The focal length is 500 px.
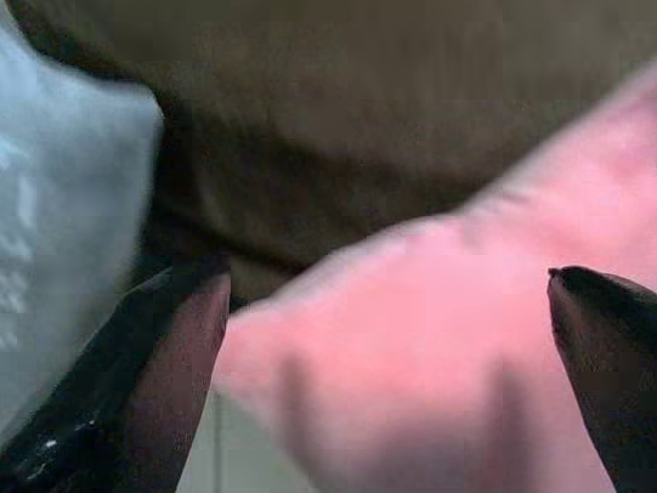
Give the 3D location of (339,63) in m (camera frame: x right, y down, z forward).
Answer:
(0.005, -0.084, 0.225)

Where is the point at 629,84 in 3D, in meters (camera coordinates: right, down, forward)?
(0.144, -0.077, 0.226)

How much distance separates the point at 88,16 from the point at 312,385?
0.215 metres

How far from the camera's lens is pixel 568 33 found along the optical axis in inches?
9.01

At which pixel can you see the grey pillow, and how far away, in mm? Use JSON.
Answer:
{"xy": [32, 222], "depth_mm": 272}

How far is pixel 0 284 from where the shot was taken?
0.291m

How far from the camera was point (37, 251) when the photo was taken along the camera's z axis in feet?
0.931

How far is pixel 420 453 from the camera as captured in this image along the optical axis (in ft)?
0.558

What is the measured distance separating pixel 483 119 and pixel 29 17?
252 millimetres

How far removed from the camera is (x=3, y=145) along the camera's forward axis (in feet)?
0.818

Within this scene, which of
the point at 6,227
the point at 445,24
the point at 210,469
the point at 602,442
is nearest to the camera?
the point at 602,442

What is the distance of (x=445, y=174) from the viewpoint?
0.776 ft

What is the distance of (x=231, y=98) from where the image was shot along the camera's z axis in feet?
0.784

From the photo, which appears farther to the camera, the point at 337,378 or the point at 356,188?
the point at 356,188

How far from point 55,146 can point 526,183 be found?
0.759 feet

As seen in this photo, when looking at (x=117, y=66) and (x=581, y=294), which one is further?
(x=117, y=66)

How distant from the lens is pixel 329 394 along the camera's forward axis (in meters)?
0.196

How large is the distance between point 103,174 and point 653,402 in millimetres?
265
